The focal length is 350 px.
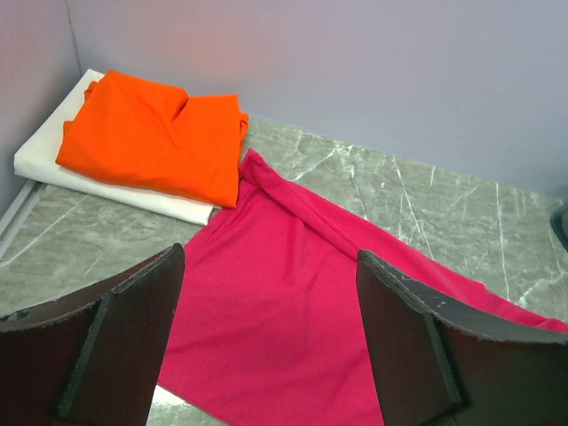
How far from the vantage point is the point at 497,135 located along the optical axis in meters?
0.641

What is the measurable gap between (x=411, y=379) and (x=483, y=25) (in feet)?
1.899

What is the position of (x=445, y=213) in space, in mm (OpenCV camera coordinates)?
(297, -3, 630)

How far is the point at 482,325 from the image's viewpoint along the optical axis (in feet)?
0.234

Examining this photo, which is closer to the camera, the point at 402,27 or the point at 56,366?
the point at 56,366

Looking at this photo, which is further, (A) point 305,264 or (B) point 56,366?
(A) point 305,264

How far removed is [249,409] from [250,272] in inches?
6.34

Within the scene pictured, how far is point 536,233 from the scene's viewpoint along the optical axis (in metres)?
0.665

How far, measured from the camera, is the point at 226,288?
0.438 m

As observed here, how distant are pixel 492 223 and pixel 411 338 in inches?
26.41

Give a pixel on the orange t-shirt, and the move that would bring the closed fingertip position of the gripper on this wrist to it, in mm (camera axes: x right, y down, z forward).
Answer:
[152,133], offset (-179, -133, 340)

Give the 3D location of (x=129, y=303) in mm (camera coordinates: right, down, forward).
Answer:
(-44, 25, 98)

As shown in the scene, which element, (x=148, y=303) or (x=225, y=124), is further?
(x=225, y=124)

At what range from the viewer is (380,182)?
63.1 centimetres

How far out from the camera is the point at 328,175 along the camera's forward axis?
23.89 inches

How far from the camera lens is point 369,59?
1.807 feet

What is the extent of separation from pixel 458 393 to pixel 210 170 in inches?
17.85

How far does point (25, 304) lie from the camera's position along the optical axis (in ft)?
1.222
